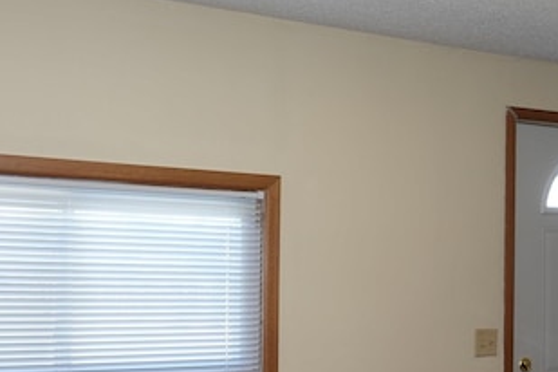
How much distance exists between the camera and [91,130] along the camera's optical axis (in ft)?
8.58

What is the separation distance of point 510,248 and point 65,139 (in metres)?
1.84

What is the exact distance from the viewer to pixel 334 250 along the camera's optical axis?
293 cm

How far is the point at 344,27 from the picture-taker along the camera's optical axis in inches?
119

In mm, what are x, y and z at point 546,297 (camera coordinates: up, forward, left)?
(-483, 3330, -1167)

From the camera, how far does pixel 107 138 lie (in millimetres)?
2631

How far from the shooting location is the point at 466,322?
10.3ft

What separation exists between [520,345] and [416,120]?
1075 mm

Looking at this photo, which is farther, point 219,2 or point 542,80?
point 542,80

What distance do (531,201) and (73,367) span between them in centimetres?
201

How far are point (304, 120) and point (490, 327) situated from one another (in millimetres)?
1174

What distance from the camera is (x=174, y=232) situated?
8.89 ft

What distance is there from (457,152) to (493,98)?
0.98 ft

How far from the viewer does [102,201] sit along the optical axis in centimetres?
261

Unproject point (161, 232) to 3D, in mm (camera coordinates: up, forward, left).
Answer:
(-160, 2691, 399)

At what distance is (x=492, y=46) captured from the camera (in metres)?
3.20

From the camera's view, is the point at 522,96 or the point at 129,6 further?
the point at 522,96

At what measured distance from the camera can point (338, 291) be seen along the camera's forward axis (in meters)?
2.92

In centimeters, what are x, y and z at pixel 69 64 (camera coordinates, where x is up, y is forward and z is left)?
(39, 261, 67)

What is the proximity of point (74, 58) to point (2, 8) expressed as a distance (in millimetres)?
254
